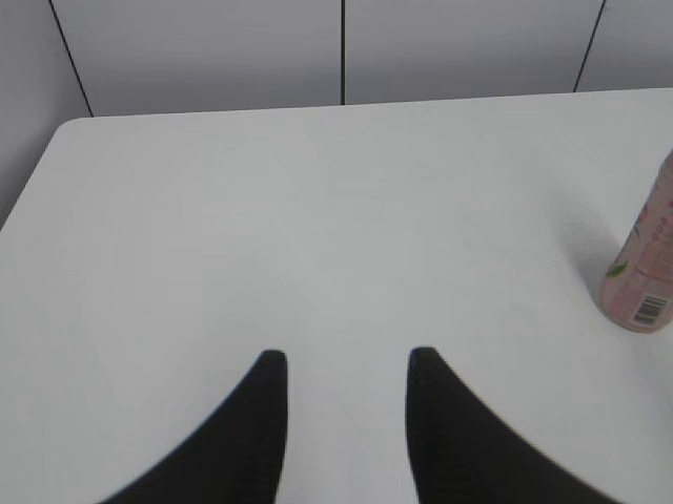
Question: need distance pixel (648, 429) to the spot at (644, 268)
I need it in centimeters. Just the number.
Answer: 11.6

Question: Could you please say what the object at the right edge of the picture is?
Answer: It appears to be a pinkish cylindrical drink container, probably a can, with a barcode on it.

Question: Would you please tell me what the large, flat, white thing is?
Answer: It looks like a white tabletop.

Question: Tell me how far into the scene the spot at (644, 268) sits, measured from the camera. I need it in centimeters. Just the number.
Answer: 39.0

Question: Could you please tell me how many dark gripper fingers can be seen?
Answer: Two gripper fingers.

